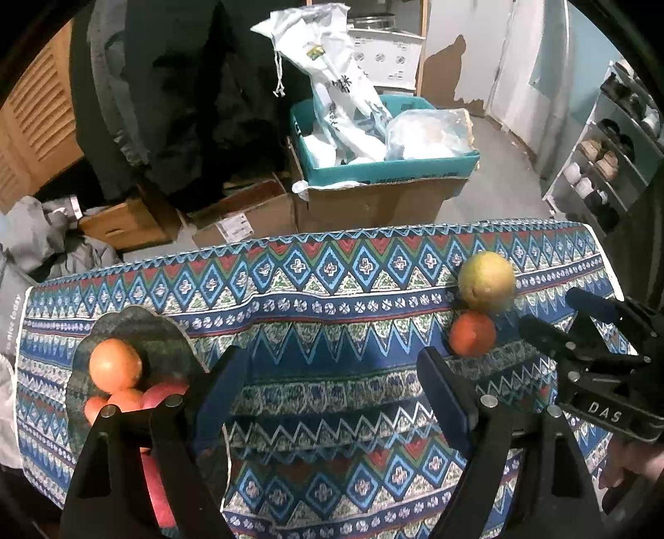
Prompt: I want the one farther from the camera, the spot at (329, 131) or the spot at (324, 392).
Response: spot at (329, 131)

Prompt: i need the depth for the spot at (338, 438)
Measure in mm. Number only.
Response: 180

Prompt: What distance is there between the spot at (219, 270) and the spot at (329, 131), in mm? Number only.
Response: 334

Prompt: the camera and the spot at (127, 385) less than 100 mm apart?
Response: no

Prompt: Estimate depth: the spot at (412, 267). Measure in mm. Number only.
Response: 261

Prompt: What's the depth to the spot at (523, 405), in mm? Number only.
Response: 198

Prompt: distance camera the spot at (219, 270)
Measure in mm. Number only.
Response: 258

